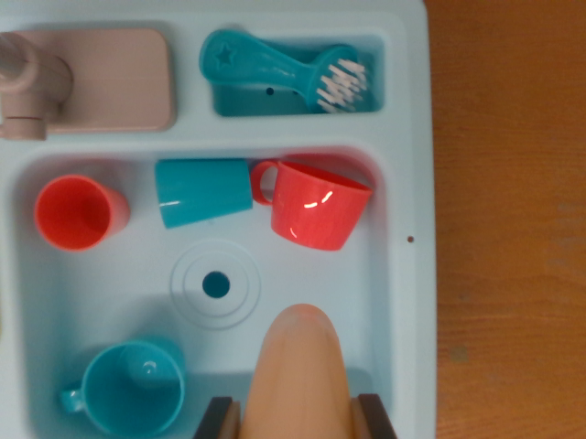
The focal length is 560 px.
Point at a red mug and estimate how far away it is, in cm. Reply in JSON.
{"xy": [318, 205], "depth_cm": 31.2}
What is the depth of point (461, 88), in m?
0.394
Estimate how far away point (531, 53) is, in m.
0.394
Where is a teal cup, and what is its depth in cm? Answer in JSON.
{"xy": [131, 392], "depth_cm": 35.3}
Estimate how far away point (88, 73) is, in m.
0.273
